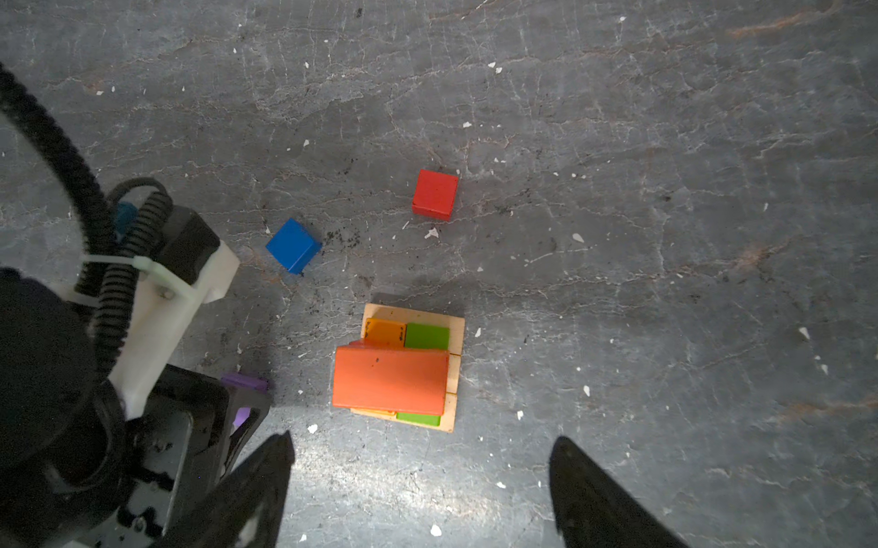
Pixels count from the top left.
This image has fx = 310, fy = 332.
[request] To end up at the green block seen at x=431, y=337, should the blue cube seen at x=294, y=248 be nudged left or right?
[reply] Right.
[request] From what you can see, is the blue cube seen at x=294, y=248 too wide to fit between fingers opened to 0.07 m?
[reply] No.
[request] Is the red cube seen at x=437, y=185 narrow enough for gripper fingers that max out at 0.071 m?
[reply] Yes.
